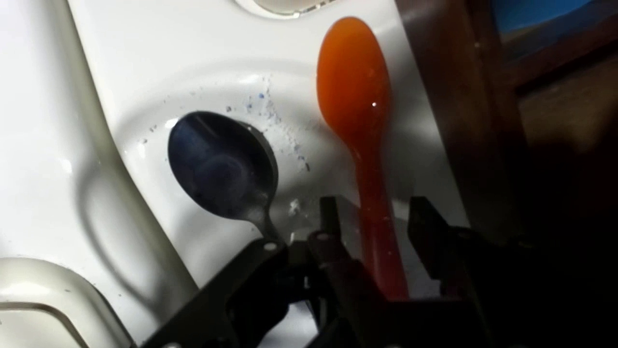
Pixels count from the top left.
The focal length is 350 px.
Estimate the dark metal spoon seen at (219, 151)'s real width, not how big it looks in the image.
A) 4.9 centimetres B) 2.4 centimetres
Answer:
A) 4.9 centimetres
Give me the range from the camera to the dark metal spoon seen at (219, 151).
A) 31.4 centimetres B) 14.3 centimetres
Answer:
B) 14.3 centimetres
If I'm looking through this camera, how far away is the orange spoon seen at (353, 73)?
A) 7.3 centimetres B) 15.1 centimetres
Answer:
B) 15.1 centimetres
